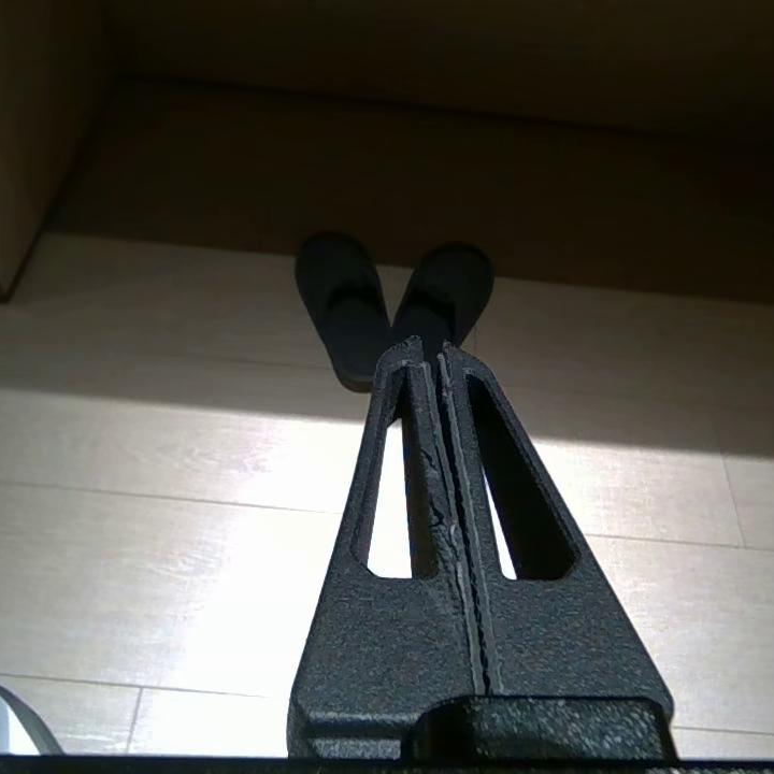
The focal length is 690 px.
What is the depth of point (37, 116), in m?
0.92
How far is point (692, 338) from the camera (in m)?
0.95
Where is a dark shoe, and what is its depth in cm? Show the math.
Position in the image: (335, 270)
Opposite edges: (314, 325), (381, 295)
Apparent span = √((381 − 314)² + (325 − 295)²) = 73 px
Actual span ≈ 9.7 cm
Distance = focal length × actual span ÷ apparent span = 690 × 9.7 ÷ 73 = 91.7 cm
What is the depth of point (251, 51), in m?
1.11
